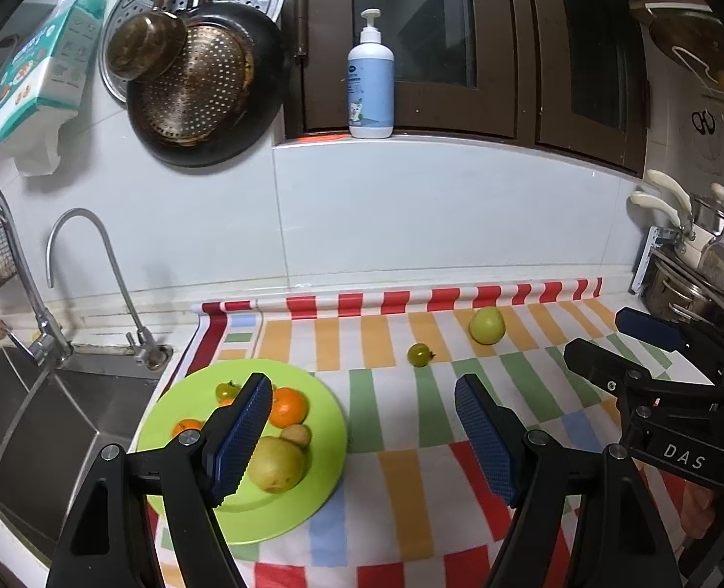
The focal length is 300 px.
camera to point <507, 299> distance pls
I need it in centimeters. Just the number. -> 45.3
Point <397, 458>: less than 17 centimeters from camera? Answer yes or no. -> no
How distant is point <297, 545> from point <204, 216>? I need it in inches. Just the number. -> 15.8
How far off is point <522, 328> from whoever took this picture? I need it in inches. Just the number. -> 16.0
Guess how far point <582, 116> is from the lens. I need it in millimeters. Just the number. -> 372
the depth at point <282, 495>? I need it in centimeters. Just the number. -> 20.4
